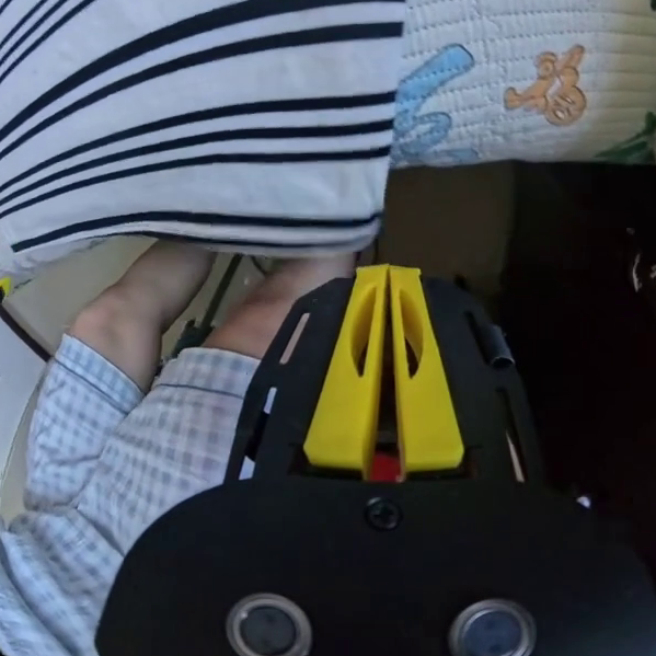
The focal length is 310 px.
Operator: Point (353,390) is less than 4 inches from camera, true?
Robot: Yes
Operator: The shirt at (180,39) vs point (574,29): is the first one farther from the camera?
Robot: Yes
Operator: At what distance from the camera does point (532,19) appear? (Unit: inches) Use a full sentence.
Robot: The distance between the lens and point (532,19) is 3.2 inches.
Operator: Next: point (609,171) or point (635,98), which is closer to the camera? Use a full sentence.
Robot: Comparing point (609,171) and point (635,98), the smaller distance from the camera belongs to point (635,98).
Operator: Quick one: depth of point (290,98)? (Unit: inches) Use a full sentence.
Robot: Point (290,98) lies at roughly 5.6 inches from the camera.
